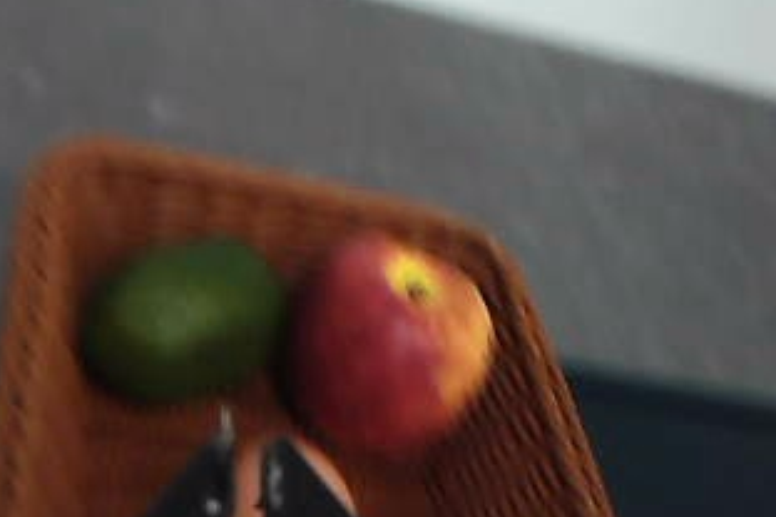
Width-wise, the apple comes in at 0.07 m.
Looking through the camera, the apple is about 0.38 m away.
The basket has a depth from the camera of 0.34 m.
